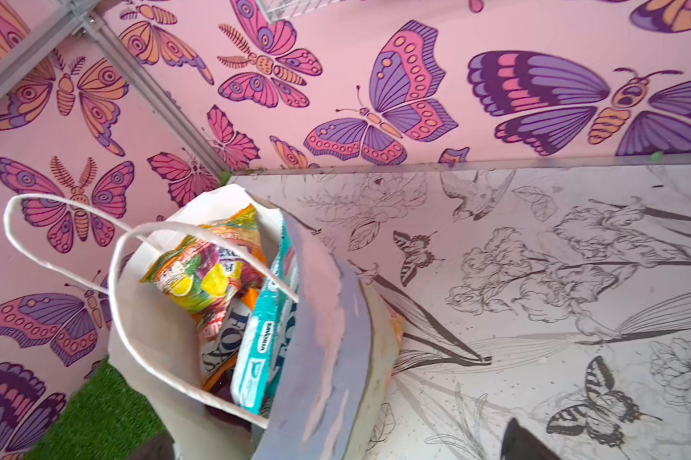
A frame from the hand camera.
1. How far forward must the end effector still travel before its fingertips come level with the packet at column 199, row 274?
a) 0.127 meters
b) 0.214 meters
b) 0.214 meters
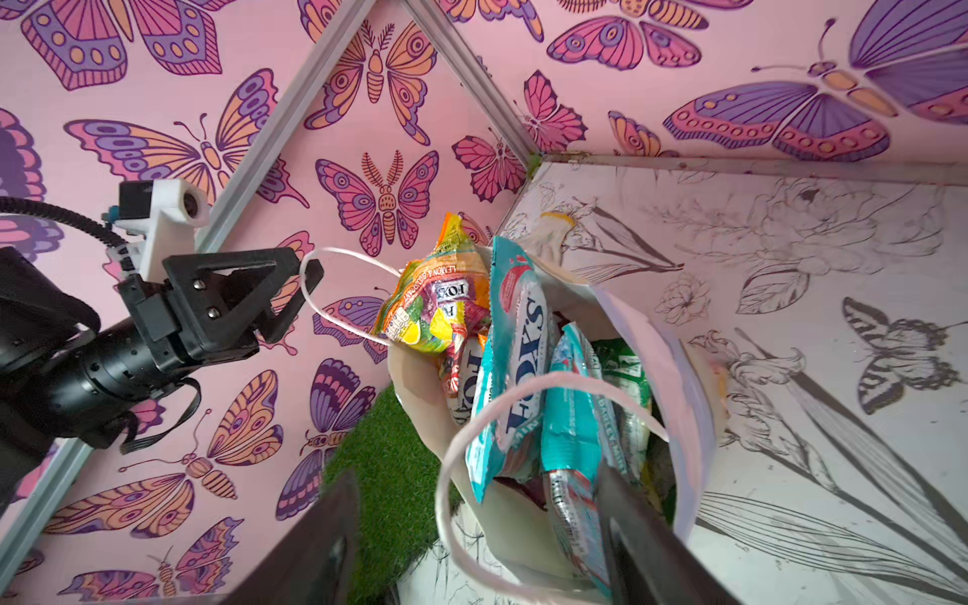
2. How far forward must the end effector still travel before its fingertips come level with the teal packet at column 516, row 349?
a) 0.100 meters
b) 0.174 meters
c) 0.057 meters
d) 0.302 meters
a) 0.100 meters
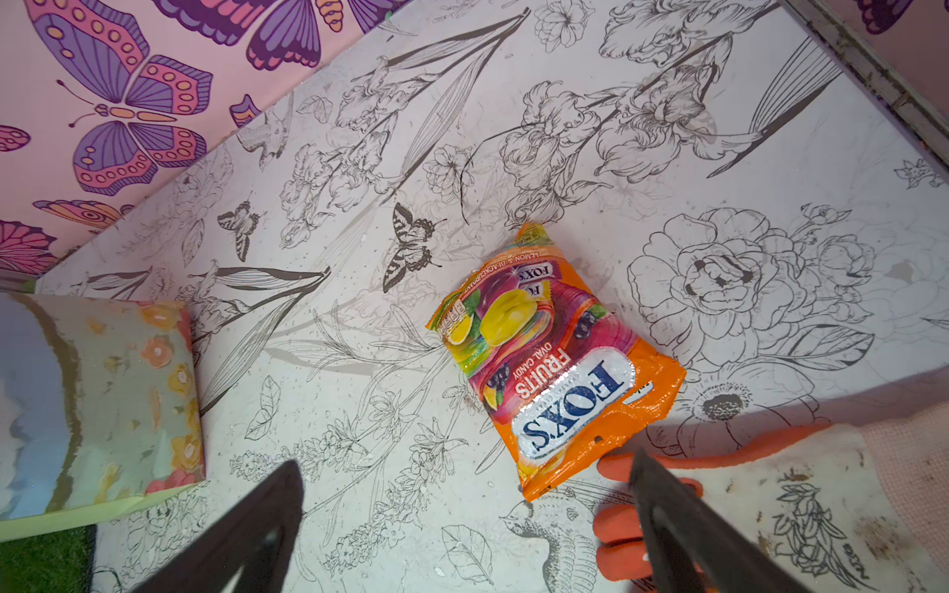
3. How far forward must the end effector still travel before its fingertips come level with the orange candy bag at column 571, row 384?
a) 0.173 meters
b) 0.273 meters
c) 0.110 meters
c) 0.110 meters
